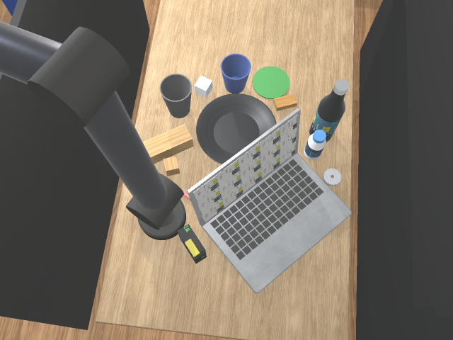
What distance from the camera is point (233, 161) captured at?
984 millimetres

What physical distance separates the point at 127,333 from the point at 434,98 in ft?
4.43

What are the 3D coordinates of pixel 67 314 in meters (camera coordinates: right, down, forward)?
(-0.524, 0.475, 1.558)

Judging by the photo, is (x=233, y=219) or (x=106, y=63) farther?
(x=233, y=219)

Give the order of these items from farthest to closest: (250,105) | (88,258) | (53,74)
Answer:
1. (88,258)
2. (250,105)
3. (53,74)

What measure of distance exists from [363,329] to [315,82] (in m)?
0.96

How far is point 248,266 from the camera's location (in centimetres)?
108.1

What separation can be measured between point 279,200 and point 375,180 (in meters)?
0.76

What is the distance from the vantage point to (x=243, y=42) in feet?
4.31

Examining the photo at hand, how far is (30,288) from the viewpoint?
4.099 feet

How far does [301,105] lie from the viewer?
4.084ft

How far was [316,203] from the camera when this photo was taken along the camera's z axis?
1.14 metres

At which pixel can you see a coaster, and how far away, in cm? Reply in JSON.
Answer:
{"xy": [270, 82], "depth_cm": 126.5}

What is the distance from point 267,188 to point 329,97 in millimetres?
263

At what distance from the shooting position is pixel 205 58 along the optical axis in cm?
129.6

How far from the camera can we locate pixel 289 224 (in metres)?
1.12

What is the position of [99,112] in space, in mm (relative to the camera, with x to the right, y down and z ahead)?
(-168, -76, 623)

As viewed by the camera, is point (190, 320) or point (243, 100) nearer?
point (190, 320)
